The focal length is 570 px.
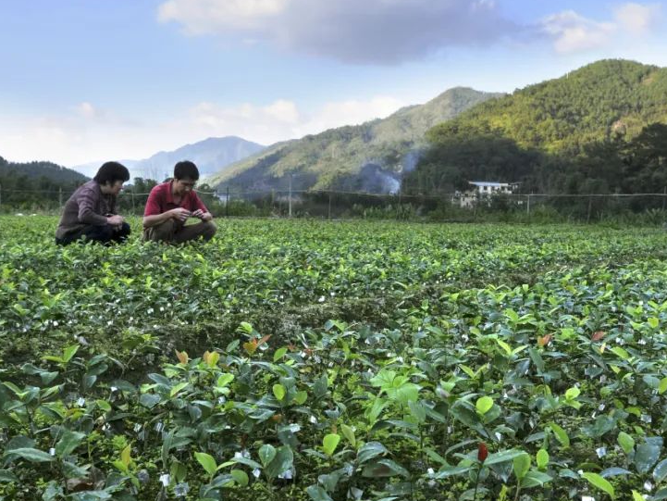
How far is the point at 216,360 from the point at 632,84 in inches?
3334

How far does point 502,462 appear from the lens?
143cm

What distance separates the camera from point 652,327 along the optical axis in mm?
2724

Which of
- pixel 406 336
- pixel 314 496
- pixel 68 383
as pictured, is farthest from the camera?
pixel 406 336

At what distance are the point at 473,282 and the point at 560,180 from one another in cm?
4412

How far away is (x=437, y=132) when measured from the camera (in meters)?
73.0

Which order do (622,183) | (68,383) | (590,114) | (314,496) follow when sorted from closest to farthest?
(314,496) → (68,383) → (622,183) → (590,114)

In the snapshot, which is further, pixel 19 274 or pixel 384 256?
pixel 384 256

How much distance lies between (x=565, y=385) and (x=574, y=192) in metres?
40.6

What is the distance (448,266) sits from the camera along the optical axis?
5389 millimetres

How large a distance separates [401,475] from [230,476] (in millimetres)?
463

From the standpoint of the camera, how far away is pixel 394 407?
6.26 feet

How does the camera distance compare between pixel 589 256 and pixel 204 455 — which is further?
pixel 589 256

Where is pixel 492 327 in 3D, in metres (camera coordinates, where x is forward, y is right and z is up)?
(2.93, 0.81, -0.39)

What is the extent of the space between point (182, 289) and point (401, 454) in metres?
2.40

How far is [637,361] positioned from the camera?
221 cm

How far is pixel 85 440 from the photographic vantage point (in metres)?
1.65

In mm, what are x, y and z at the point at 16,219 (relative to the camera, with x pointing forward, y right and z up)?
(15288, -8432, 828)

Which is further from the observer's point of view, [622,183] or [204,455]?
[622,183]

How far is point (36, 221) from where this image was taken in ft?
44.4

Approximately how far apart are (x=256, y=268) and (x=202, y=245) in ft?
6.43

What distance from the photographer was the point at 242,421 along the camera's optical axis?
1710 millimetres

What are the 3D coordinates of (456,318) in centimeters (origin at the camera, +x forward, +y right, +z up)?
(324, 70, -38)
